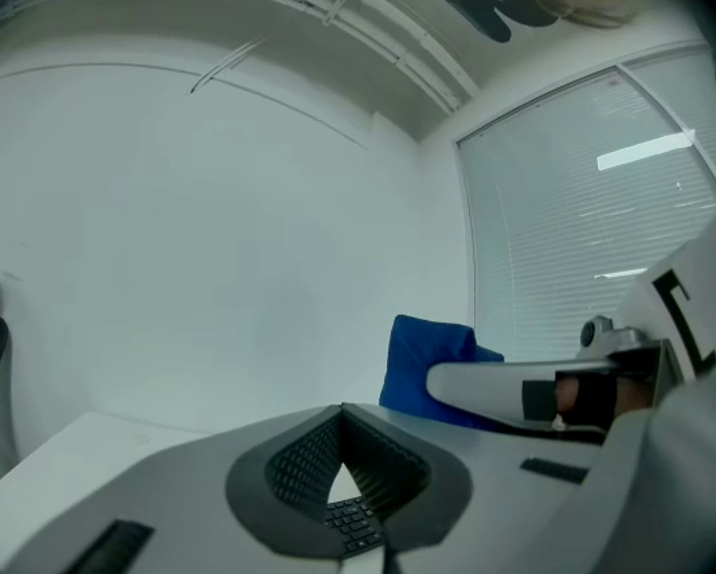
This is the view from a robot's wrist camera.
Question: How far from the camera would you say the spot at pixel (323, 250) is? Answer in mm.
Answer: I'd say 745 mm.

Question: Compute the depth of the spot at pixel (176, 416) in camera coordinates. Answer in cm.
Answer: Approximately 37.6 cm.

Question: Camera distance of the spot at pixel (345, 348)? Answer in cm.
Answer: 72.8 cm, roughly.

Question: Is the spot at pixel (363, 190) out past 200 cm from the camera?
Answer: No

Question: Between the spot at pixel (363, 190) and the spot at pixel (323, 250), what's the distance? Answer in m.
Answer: Best guess: 0.404 m.

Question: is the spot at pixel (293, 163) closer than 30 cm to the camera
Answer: No

